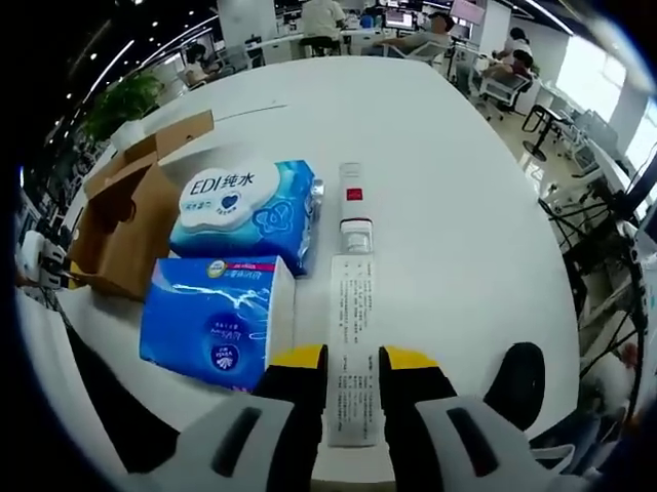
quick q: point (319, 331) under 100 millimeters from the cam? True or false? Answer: False.
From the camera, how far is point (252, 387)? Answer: 99 millimeters.
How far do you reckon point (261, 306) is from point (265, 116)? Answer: 406 millimeters.
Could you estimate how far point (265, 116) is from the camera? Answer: 359 millimeters.
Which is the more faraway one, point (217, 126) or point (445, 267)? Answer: Point (217, 126).
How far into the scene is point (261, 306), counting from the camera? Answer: 122 millimeters.
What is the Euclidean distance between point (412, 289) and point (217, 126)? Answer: 505 millimeters.
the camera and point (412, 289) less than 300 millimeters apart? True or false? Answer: True.
